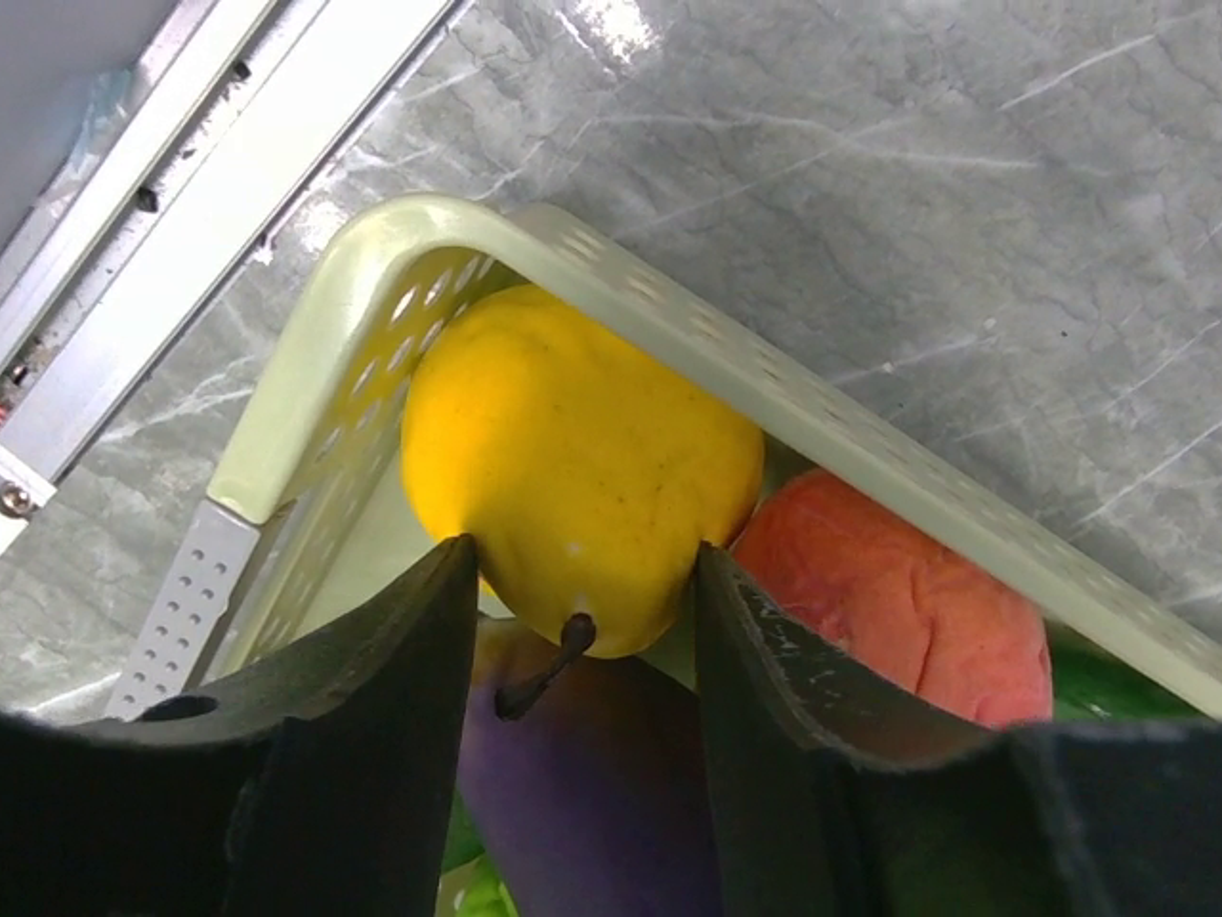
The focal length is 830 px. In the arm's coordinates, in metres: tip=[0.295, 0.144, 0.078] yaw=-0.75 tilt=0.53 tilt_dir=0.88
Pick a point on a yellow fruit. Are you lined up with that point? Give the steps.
Yellow fruit: pixel (575, 459)
Going straight down, the gripper lands at: (588, 560)
Offset right in the picture: about -0.002 m
Offset up in the picture: about 0.020 m
Picture right, in the arm's axes = (cos(yaw), sin(yaw)) = (cos(-0.75), sin(-0.75)) = (0.732, -0.682)
Picture up, in the arm's axes = (-sin(yaw), cos(yaw)) = (0.682, 0.732)
Move = offset right * picture right + offset up * picture up = -0.002 * (0.732, -0.682) + 0.020 * (0.682, 0.732) = (0.012, 0.016) m
Target = tip + move = (0.295, 0.144) + (0.012, 0.016) = (0.307, 0.160) m
Distance to move = sqrt(0.012^2 + 0.016^2) = 0.02000 m
Lined up (within 0.02 m)? 0.02000 >= 0.02, so no
